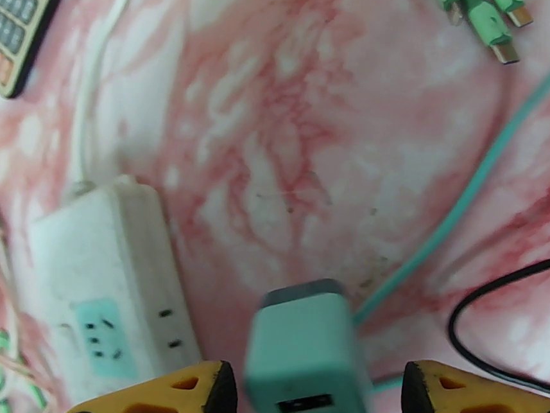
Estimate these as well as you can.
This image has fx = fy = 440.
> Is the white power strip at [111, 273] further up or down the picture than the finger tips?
Up.
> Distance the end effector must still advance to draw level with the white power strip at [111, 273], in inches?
2.3 inches.
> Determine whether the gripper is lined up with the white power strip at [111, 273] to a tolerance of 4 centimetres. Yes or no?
No.
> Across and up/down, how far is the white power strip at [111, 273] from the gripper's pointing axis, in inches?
2.8 inches to the left, 0.9 inches down.
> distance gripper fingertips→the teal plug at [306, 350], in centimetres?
0.7 centimetres.
